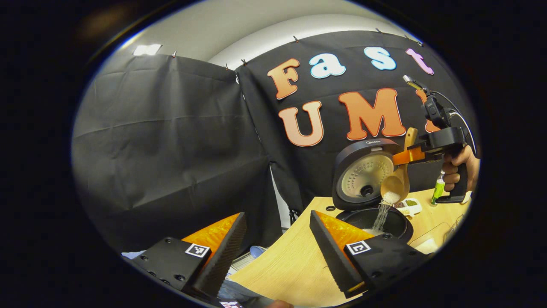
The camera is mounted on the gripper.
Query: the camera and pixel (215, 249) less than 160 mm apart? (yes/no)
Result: yes
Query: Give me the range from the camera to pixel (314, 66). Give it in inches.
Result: The camera is 28.0 in from pixel (314, 66).
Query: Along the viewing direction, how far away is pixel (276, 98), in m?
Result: Pixel (276, 98) sits about 0.962 m away.
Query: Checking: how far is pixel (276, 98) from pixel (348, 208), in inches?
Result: Estimated: 37.0 in.
